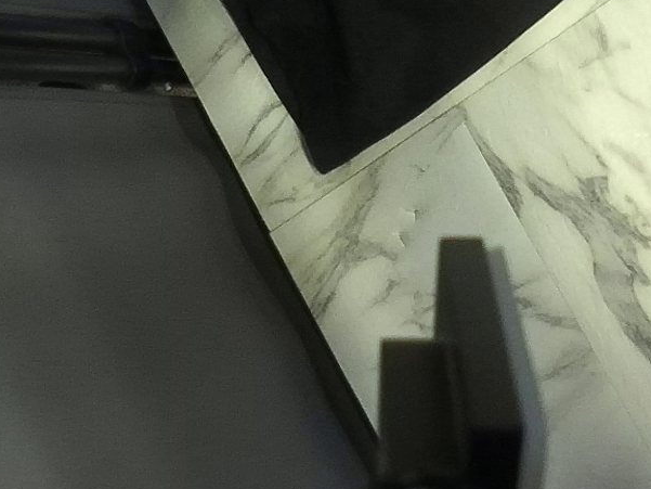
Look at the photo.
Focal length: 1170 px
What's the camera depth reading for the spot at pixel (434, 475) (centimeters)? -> 10.5 centimeters.
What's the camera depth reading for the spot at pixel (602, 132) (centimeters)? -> 67.1 centimeters.
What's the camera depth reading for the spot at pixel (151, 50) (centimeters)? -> 81.4 centimeters.
